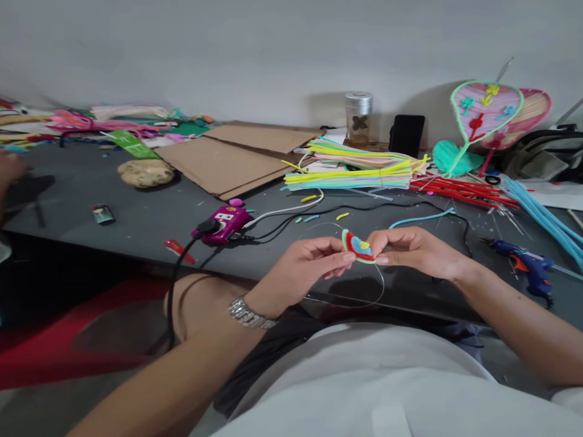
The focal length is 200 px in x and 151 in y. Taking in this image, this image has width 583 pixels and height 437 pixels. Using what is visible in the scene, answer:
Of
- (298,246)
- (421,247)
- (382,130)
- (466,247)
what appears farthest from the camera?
(382,130)

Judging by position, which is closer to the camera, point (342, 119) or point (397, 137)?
point (397, 137)

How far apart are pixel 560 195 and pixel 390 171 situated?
1.444 ft

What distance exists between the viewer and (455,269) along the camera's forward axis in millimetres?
178

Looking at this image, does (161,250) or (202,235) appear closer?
(202,235)

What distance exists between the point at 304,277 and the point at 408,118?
55.3cm

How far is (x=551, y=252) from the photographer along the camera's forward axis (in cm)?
24.5

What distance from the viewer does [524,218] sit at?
0.29 m

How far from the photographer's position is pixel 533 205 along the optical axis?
30.0cm

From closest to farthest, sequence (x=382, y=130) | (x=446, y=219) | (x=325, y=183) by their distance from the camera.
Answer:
(x=446, y=219)
(x=325, y=183)
(x=382, y=130)

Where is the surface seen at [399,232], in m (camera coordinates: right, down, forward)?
(0.127, 0.023, 0.213)

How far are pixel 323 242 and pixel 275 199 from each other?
289 mm

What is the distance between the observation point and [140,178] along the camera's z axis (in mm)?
600

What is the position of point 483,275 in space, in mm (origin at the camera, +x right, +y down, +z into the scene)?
(216, 90, 174)

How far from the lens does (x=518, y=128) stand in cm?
31.4

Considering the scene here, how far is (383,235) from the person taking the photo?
0.22m

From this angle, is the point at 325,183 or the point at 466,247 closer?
the point at 466,247

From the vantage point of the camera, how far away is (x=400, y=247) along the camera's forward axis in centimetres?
24.1

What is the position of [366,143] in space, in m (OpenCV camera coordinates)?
(0.215, -0.296, 0.551)

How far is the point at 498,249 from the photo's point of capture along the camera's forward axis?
0.895 feet

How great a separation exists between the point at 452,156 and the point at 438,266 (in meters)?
0.47

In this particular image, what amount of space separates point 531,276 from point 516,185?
0.30 metres

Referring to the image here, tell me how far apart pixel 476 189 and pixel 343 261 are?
439 mm
